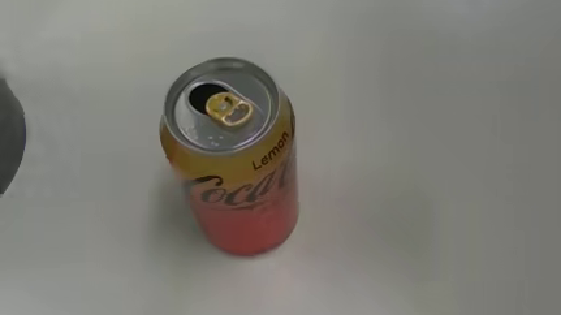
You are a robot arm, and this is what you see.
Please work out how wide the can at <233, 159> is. Approx. 0.061m
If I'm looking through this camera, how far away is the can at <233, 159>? Approx. 0.225m
